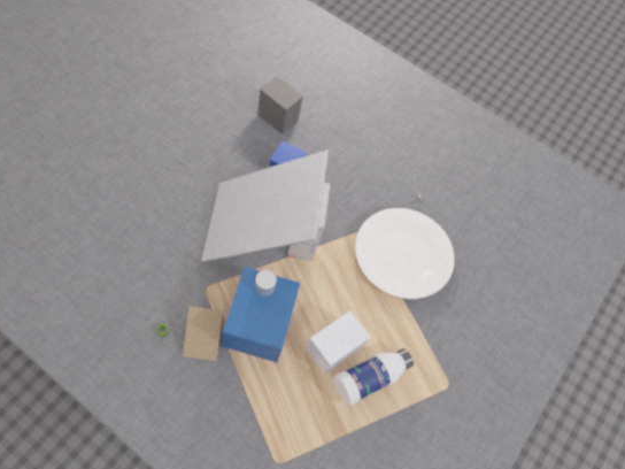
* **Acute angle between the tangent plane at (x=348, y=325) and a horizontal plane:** 0°
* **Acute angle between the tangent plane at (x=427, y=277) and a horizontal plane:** 21°
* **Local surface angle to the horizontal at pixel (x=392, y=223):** 21°
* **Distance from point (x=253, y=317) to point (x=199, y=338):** 94 millimetres
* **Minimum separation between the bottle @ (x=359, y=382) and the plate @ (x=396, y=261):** 84 millimetres
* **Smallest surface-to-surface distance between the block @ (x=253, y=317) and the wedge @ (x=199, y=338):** 5 millimetres
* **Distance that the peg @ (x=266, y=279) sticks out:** 28 millimetres
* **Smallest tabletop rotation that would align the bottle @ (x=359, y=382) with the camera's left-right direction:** 29°
